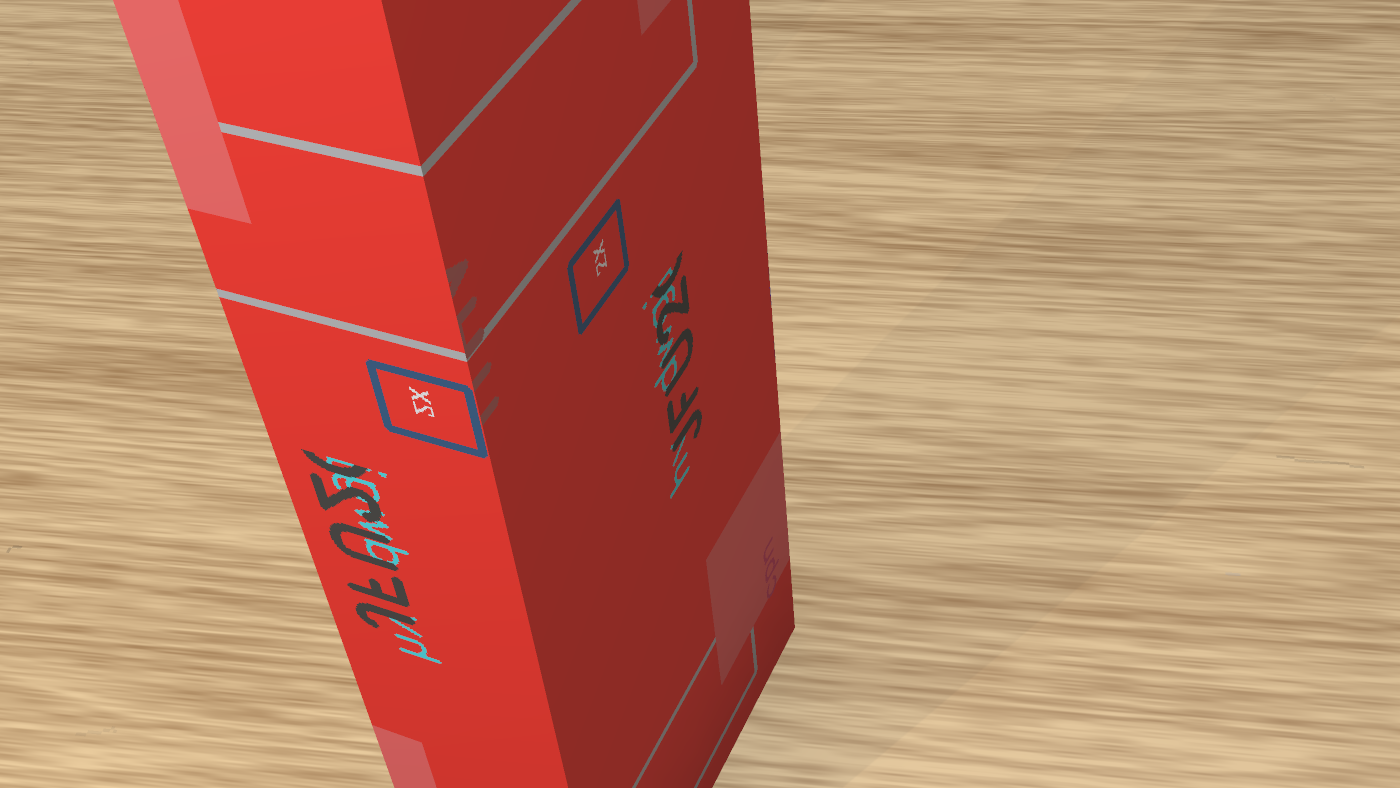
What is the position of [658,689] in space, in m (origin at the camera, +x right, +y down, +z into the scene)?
(-0.007, 0.049, 0.293)

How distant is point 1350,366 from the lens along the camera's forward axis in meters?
0.402

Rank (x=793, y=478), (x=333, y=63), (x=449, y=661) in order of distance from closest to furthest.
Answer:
(x=333, y=63) < (x=449, y=661) < (x=793, y=478)

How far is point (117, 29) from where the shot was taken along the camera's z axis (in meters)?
0.558

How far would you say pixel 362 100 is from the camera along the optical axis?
0.183m

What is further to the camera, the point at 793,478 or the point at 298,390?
the point at 793,478

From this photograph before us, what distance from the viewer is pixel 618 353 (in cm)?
24.5

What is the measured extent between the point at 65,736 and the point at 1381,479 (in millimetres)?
281

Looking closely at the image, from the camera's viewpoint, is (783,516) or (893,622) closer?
(783,516)

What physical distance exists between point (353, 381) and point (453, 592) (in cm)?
3.9

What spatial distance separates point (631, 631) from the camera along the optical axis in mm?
275

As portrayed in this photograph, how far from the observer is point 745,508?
313 millimetres

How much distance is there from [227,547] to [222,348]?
69mm

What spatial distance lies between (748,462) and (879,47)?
239 millimetres

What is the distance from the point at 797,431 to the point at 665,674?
11.8cm

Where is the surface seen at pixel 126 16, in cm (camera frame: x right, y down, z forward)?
(-6.2, -4.1, 19.0)

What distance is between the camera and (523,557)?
233 millimetres

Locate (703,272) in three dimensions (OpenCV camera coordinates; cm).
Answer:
(0.1, -1.9, 26.8)

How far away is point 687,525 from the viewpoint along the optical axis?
0.943 ft

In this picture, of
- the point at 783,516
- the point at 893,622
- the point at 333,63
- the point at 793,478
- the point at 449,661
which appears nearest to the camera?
the point at 333,63

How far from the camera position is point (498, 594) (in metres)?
0.238

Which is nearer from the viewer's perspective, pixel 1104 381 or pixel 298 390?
pixel 298 390

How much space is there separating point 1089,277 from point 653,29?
22.7 cm
